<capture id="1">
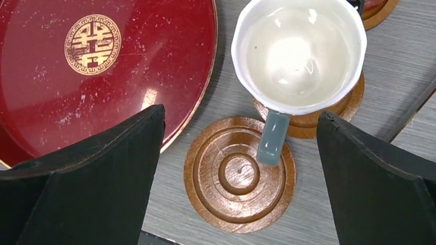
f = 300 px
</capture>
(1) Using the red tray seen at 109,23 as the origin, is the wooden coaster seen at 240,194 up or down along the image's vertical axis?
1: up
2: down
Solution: 2
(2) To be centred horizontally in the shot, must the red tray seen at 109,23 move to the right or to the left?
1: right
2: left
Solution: 1
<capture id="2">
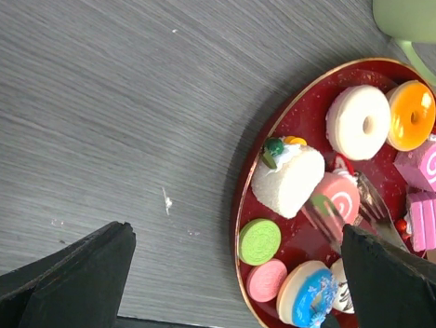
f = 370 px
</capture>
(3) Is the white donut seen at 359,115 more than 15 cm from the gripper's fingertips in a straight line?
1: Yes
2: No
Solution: 1
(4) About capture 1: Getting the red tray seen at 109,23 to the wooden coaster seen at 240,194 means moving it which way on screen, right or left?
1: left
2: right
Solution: 2
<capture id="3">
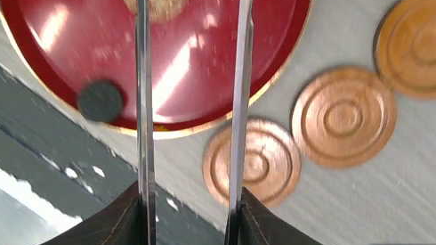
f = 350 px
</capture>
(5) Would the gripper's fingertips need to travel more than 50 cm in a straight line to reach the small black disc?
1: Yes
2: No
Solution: 2
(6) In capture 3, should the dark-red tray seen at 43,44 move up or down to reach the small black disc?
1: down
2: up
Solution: 1
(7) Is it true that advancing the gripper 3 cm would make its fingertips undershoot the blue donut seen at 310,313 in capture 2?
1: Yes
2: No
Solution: 1
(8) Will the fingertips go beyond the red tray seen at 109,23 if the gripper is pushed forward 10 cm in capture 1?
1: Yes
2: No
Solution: 2
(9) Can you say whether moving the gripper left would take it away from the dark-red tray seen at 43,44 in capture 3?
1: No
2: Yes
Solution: 1
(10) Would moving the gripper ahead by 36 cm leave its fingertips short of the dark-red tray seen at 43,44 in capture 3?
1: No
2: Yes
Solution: 1
